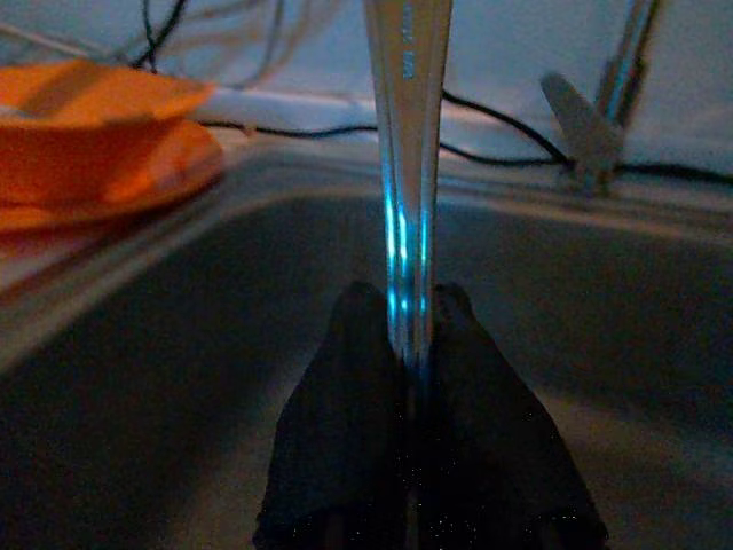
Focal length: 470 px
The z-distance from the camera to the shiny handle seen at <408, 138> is 7.8cm.
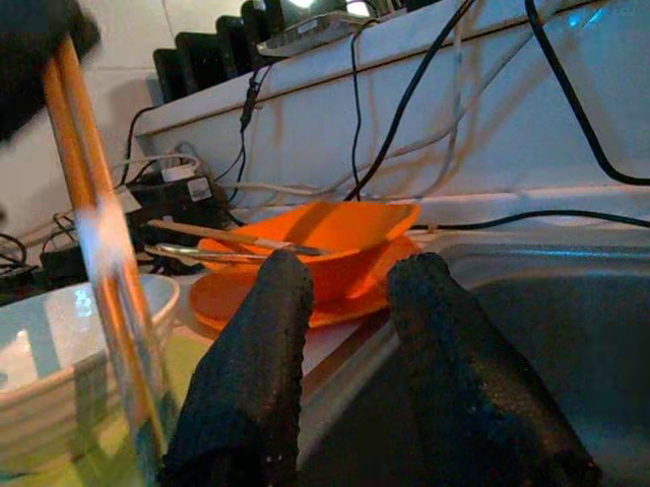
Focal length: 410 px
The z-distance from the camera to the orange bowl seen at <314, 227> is 45.4cm.
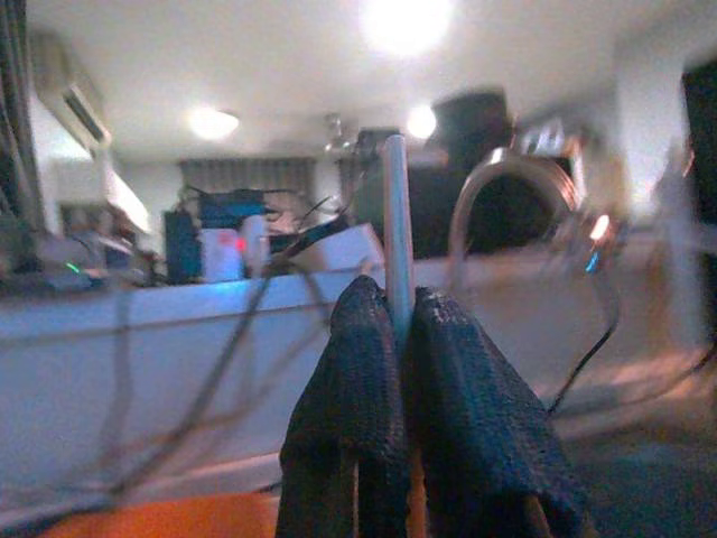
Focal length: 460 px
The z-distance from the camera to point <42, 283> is 38.9cm.
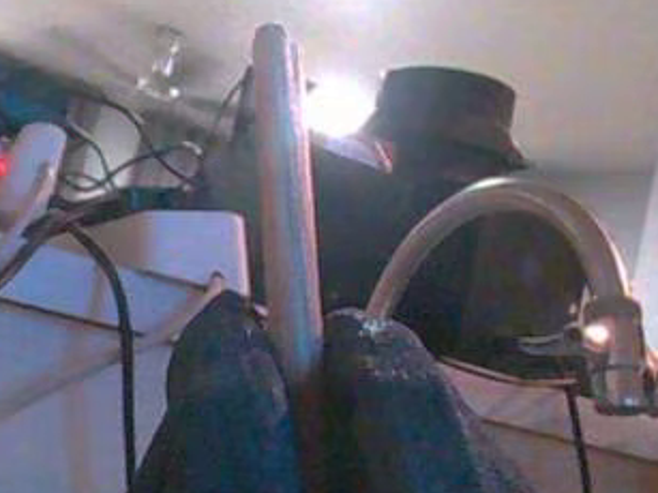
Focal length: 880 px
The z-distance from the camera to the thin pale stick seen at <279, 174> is 10.2cm.
